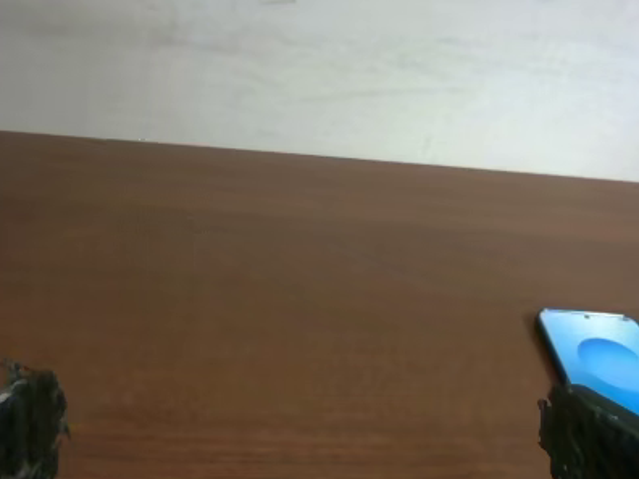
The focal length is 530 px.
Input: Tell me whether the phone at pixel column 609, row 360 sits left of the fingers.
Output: No
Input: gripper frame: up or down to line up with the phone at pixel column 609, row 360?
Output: Down
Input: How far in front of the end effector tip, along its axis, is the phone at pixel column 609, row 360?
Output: 20.4 cm
